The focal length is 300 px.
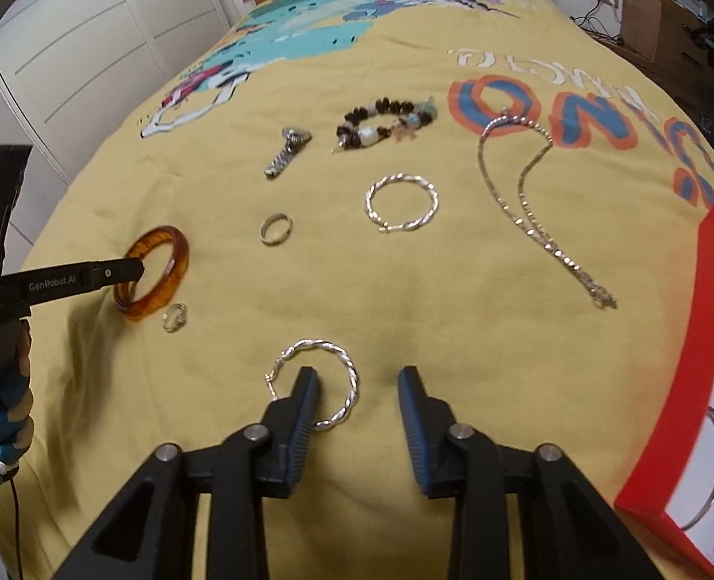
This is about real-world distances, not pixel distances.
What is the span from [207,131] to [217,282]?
0.23 meters

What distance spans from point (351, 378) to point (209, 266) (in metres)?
0.11

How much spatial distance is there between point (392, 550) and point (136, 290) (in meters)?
0.23

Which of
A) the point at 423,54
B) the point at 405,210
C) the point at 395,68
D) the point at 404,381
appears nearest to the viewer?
the point at 404,381

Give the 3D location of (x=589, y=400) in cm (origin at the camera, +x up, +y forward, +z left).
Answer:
(-4.6, 9.2, -9.7)

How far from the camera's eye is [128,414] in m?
0.13

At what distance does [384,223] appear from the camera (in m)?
0.15

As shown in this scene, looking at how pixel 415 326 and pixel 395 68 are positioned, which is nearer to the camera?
pixel 415 326

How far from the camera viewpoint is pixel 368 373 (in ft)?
0.39

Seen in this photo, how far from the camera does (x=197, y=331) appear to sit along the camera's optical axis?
0.15 m

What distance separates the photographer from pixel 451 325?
0.12 meters

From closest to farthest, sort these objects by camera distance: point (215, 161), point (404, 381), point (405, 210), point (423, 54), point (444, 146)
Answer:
point (404, 381), point (405, 210), point (444, 146), point (215, 161), point (423, 54)

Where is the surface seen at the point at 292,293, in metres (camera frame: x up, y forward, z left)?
(-0.002, 0.144, 0.031)

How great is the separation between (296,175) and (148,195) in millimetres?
173

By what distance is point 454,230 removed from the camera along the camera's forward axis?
5.63 inches

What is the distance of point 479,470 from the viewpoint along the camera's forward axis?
59 millimetres

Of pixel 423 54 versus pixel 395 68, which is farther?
pixel 423 54

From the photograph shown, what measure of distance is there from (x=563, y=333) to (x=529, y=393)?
0.104 ft

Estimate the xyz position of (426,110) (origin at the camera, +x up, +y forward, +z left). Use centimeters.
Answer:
(13.8, 19.9, -5.3)

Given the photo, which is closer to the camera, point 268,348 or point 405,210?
point 268,348

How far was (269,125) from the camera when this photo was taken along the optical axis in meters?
0.24

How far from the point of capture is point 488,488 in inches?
2.07

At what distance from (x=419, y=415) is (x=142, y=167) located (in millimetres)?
400
